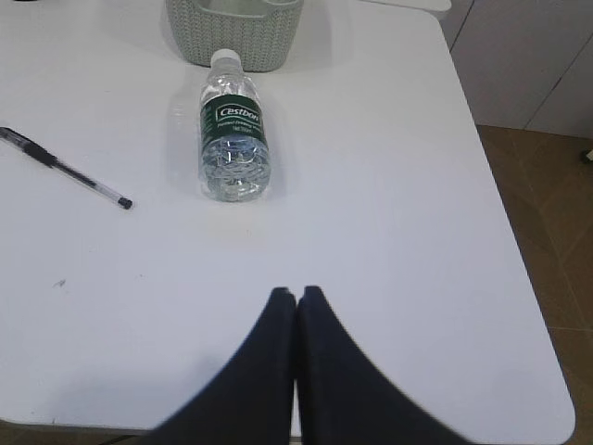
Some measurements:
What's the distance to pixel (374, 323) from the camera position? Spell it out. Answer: Three hundred sixty-four millimetres
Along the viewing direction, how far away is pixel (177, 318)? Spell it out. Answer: Three hundred forty-two millimetres
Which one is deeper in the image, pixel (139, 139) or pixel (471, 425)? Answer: Pixel (139, 139)
